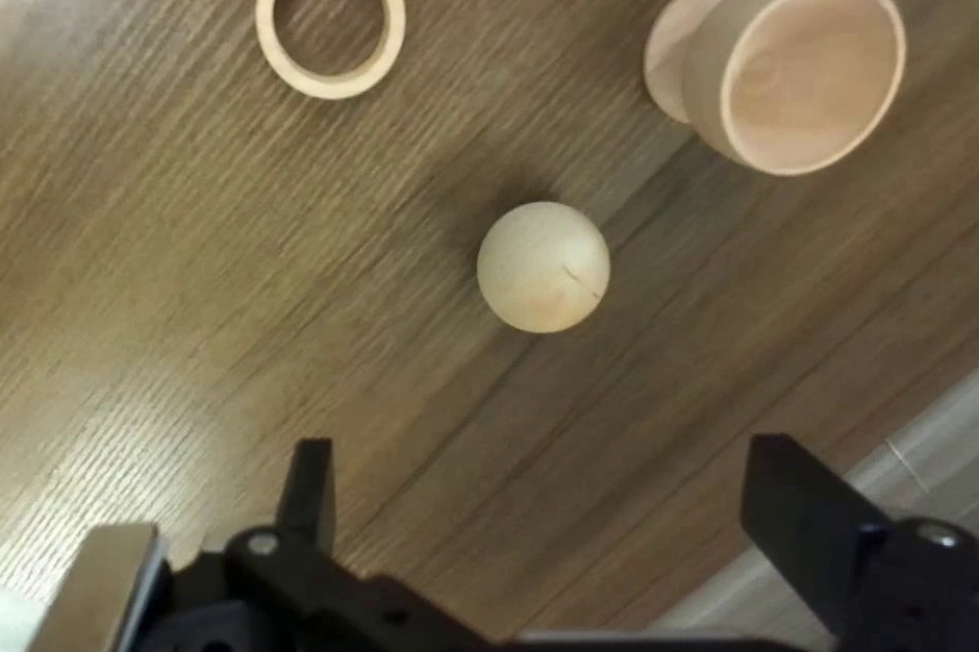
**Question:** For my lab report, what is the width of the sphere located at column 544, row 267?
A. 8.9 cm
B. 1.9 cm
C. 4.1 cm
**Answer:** C

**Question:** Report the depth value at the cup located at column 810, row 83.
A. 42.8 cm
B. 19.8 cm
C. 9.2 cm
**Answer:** B

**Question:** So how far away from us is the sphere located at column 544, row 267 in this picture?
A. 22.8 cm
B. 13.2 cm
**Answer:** A

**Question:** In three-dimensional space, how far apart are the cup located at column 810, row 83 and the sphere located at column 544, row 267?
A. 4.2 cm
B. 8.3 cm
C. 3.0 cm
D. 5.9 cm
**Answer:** B

